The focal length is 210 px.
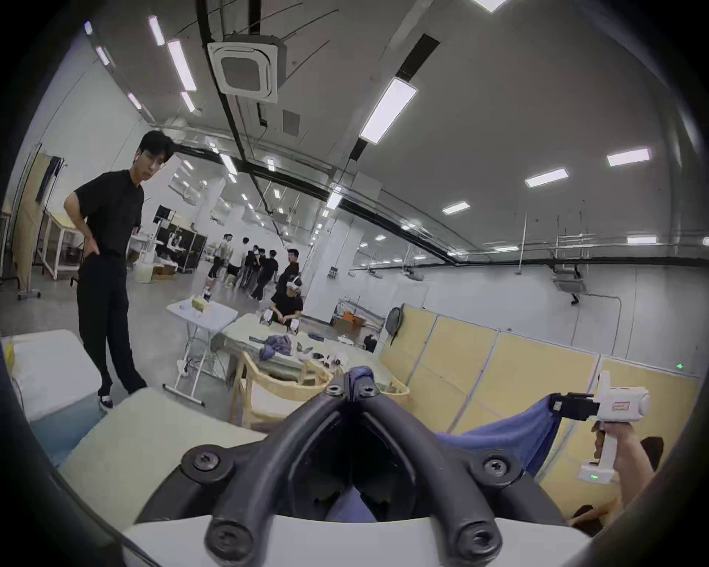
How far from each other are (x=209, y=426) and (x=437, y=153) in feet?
20.120

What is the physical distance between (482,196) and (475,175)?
0.884m

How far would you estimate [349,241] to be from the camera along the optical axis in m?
6.845

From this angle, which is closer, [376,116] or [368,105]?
[376,116]

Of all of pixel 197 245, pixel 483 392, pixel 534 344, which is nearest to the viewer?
pixel 534 344

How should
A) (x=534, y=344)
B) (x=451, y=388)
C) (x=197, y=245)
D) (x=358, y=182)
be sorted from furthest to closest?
(x=358, y=182), (x=197, y=245), (x=451, y=388), (x=534, y=344)

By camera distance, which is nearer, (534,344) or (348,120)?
(534,344)

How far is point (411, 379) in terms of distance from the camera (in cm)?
243.6

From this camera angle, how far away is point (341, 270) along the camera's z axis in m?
6.810

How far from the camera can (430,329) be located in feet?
8.426

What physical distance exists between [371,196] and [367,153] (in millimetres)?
1619

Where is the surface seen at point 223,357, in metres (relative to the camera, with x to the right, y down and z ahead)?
(-1.265, 0.706, 1.704)

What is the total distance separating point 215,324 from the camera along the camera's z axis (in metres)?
1.272

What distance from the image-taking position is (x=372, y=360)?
108.12 inches

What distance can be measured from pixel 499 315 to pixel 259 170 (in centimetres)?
869.7

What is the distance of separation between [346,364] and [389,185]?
257.64 inches

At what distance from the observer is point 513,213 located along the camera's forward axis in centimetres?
496.4

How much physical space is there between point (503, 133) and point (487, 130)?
0.359 m

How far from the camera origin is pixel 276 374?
5.611 feet

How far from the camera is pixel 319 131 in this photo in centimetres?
505.6

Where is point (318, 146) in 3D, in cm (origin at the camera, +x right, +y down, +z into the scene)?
(-114.8, -444.4, 574.4)

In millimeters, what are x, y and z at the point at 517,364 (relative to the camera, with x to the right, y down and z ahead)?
(1307, 639, 1276)

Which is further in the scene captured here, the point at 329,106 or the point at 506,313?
the point at 506,313
